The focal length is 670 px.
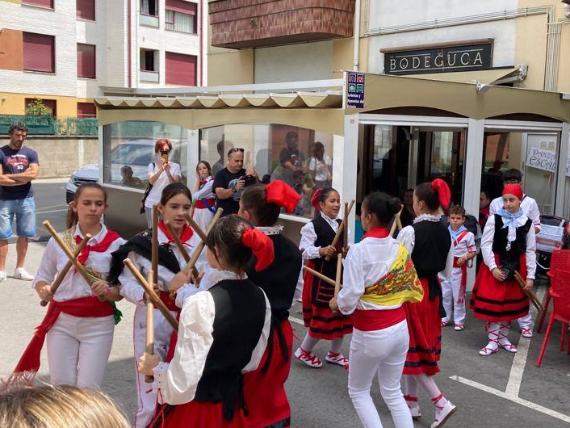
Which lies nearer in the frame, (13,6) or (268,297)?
(268,297)

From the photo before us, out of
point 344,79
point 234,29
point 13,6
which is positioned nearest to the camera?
point 344,79

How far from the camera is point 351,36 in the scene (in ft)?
46.8

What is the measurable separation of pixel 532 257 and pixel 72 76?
27694mm

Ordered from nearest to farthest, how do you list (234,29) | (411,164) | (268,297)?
1. (268,297)
2. (411,164)
3. (234,29)

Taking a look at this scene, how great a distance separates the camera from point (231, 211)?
895 cm

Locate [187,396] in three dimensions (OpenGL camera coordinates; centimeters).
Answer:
(-41, -78, -290)

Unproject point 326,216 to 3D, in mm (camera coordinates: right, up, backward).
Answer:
(397, -19, -6347)

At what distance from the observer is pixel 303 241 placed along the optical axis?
6.30 metres

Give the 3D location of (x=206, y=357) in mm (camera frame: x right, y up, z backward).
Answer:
(-332, -609, -2873)

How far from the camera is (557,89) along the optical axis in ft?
35.9

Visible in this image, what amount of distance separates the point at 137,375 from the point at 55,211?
13.3 m

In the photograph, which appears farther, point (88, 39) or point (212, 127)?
point (88, 39)

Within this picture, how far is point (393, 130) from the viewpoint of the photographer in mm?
12674

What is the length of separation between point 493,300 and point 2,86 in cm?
2677

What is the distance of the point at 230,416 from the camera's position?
3.03 metres

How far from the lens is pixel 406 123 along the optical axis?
8.29 metres

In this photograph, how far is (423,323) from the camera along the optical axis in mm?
4965

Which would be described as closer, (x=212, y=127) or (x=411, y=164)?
(x=212, y=127)

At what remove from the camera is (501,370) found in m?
6.23

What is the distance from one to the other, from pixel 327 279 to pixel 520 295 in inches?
112

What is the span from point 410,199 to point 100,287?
565cm

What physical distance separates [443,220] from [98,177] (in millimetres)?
10162
